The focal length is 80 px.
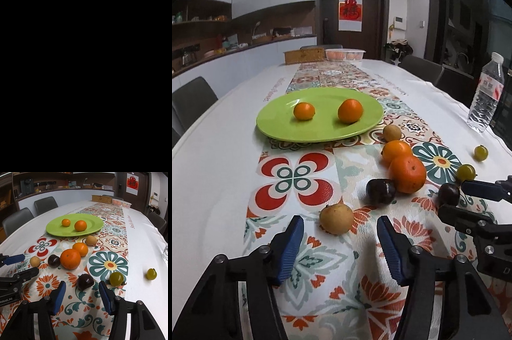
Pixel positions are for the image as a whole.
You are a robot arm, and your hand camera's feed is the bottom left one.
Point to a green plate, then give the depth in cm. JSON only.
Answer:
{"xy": [94, 223], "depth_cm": 29.0}

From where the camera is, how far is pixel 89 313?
0.333 feet

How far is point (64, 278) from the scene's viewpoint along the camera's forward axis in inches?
5.73

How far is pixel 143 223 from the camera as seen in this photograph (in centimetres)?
40.8

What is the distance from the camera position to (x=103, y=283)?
0.349 feet

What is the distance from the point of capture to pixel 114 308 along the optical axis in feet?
0.200

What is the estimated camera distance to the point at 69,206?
621 mm

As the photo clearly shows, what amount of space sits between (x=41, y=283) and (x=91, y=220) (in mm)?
294

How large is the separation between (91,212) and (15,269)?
0.483 metres

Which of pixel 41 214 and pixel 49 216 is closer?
pixel 49 216

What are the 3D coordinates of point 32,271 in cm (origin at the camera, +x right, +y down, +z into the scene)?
(-9.2, 2.6, 12.0)

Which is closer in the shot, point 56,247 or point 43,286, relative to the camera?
point 43,286

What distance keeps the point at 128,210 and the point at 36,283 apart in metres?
0.962

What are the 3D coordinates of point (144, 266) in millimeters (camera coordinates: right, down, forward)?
(159, 25, 162)

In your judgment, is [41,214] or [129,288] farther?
[41,214]

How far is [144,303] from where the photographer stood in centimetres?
10.0

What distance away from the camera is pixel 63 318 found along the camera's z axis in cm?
9.4

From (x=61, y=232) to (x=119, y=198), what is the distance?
126.1cm
